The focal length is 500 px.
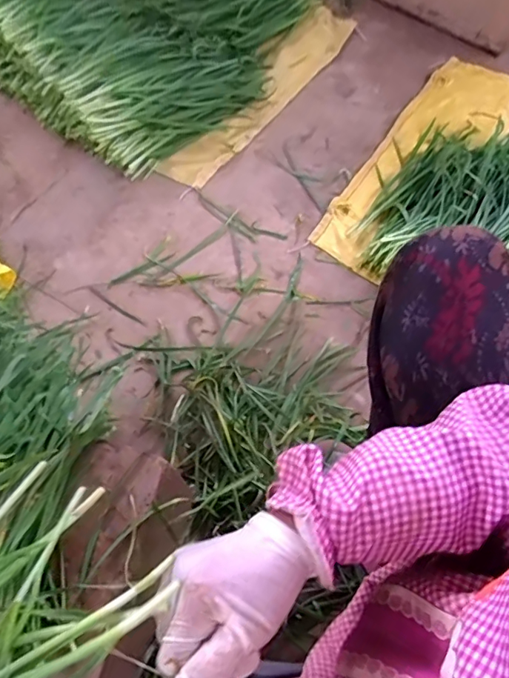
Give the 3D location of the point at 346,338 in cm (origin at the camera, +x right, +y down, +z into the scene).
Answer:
(15.4, 0.5, 83.9)

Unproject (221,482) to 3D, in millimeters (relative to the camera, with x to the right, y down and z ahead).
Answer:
(-49, 214, 704)

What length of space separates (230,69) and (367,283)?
0.517 metres

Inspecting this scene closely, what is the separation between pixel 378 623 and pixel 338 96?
3.336 ft

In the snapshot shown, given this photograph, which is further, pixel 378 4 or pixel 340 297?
pixel 378 4

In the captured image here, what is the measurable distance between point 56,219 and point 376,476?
86.6 centimetres

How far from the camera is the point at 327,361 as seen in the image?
0.808 metres

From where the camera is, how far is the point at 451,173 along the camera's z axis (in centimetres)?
89.4

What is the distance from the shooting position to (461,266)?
16.60 inches

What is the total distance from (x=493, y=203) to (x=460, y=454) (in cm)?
64.7

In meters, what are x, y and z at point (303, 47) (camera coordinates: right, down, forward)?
(0.103, -0.602, 1.148)

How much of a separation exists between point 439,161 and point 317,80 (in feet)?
1.118

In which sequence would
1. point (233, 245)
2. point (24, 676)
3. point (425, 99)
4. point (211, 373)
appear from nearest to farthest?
point (24, 676)
point (211, 373)
point (233, 245)
point (425, 99)

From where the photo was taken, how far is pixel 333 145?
103.3 cm

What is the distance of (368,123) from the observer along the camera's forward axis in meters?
1.042

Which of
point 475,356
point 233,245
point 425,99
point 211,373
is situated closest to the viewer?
point 475,356

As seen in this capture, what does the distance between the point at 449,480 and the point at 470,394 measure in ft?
0.273

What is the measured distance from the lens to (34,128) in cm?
108.0

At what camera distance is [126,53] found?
1.006 metres

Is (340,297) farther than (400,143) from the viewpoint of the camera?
No

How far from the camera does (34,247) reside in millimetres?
949

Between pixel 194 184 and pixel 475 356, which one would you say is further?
pixel 194 184

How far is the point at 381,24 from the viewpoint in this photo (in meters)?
1.195
